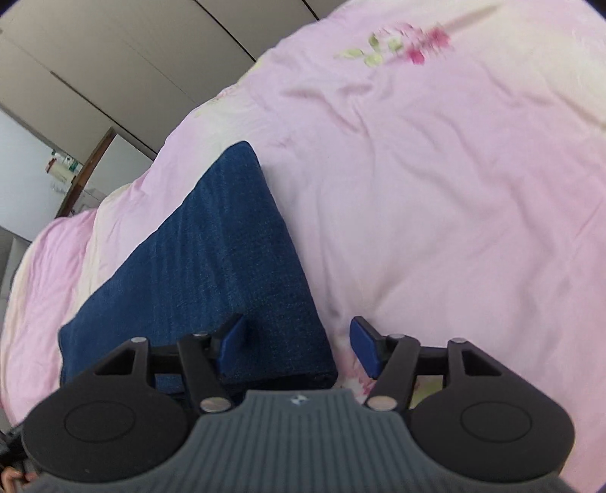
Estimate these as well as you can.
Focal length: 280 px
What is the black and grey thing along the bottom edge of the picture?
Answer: A two-fingered gripper
For the point at (189, 42) and the point at (284, 328), whose distance to the camera is larger?
Answer: the point at (189, 42)
Could you check which is nearer to the camera, the jeans near (212, 258) or the bedspread near (454, 189)?
Answer: the bedspread
Q: distance between the bedspread near (454, 189) and the jeans near (212, 258) (mm)?
Answer: 163 millimeters
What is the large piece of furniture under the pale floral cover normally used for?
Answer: Sleeping or resting on
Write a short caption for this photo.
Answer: A gripper reaches toward a folded piece of dark blue fabric on a bed with a pink floral cover.
